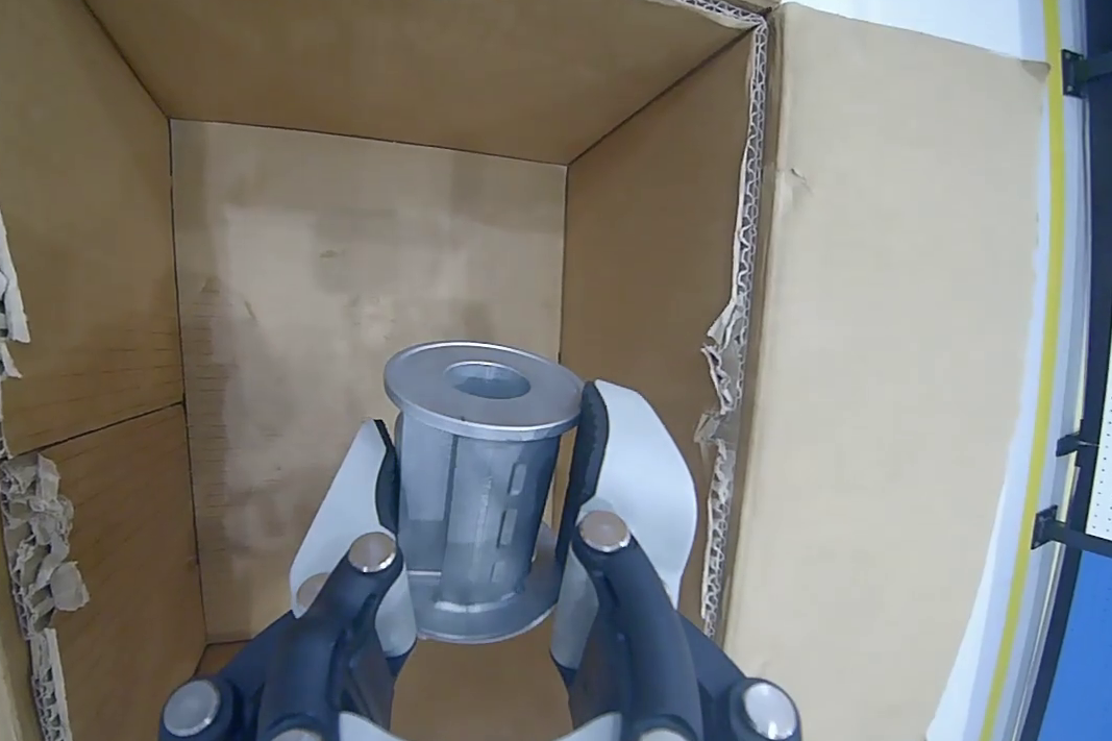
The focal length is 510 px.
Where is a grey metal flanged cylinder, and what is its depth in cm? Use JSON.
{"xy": [478, 488], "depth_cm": 10.4}
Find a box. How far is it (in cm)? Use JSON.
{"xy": [78, 162], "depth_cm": 16.1}
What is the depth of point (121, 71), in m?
0.19
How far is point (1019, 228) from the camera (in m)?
0.19
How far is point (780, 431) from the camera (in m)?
0.19
